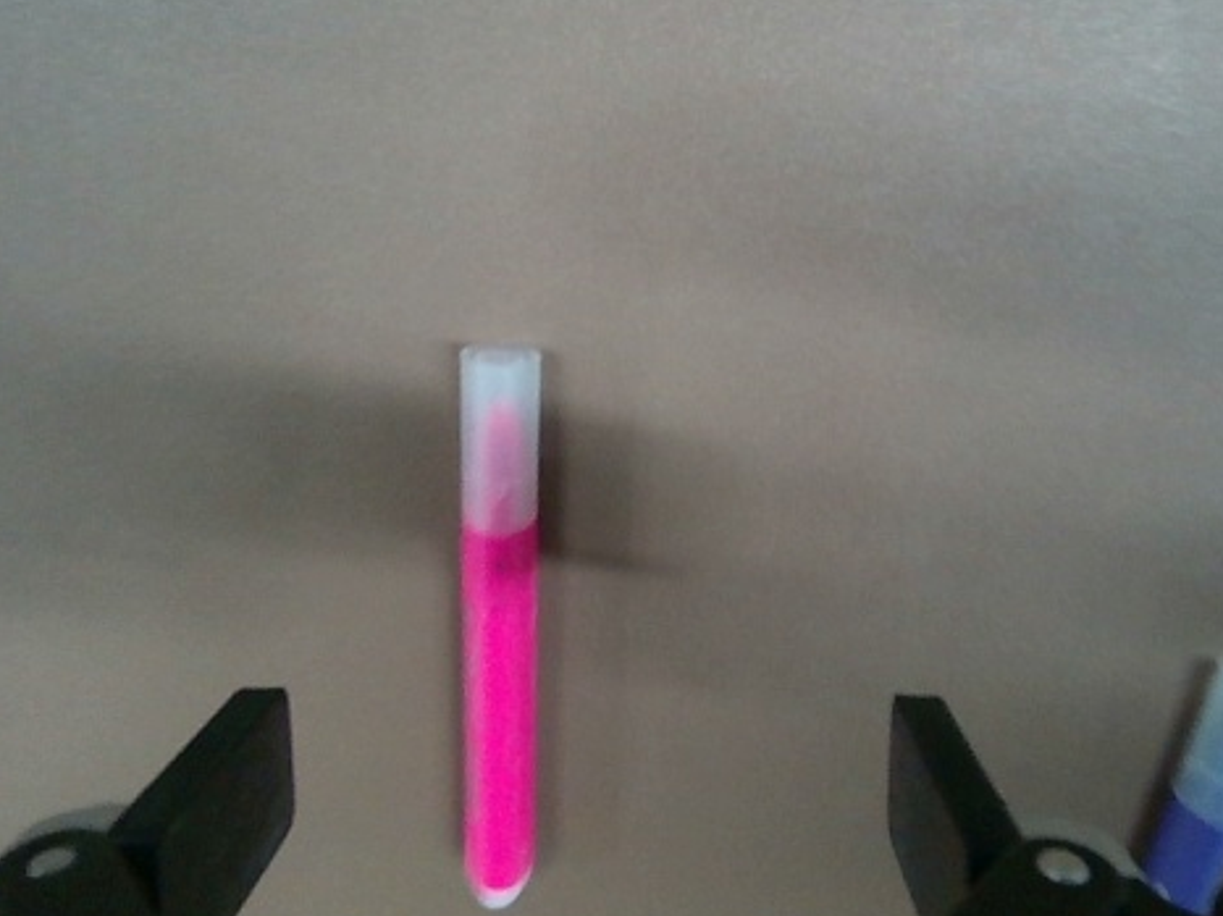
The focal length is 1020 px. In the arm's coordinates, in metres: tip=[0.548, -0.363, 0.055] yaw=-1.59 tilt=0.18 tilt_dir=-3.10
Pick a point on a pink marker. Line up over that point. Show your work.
Pink marker: pixel (499, 636)
Where the gripper would land: (604, 593)
Error right in the picture ≈ -0.022 m
Error up in the picture ≈ -0.005 m
Picture right, in the arm's axes = (cos(yaw), sin(yaw)) = (cos(-1.59), sin(-1.59)) = (-0.019, -1.000)
Picture up, in the arm's axes = (-sin(yaw), cos(yaw)) = (1.000, -0.019)
Move = error right × picture right + error up × picture up = -0.022 × (-0.019, -1.000) + (-0.005) × (1.000, -0.019) = (-0.005, 0.022) m
New position = tip + move = (0.548, -0.363) + (-0.005, 0.022) = (0.543, -0.341) m
Length of the move = √((-0.005)² + 0.022²) = 0.023 m
Lined up to begin with (within 0.02 m)? 0.023 ≥ 0.02, so no
